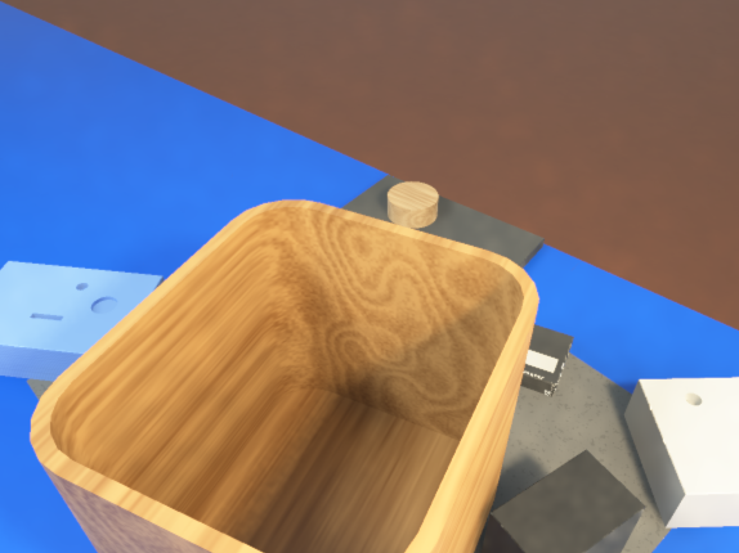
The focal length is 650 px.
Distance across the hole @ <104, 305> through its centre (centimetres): 1.8
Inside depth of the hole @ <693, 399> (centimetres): 0.7
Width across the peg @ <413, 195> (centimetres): 4.5
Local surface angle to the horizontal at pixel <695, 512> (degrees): 90
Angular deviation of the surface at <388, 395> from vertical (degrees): 0
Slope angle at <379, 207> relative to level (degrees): 0
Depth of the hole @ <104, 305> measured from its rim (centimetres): 0.3
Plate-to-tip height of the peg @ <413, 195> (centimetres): 1.9
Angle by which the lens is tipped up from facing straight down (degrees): 49
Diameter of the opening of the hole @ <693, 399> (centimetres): 1.0
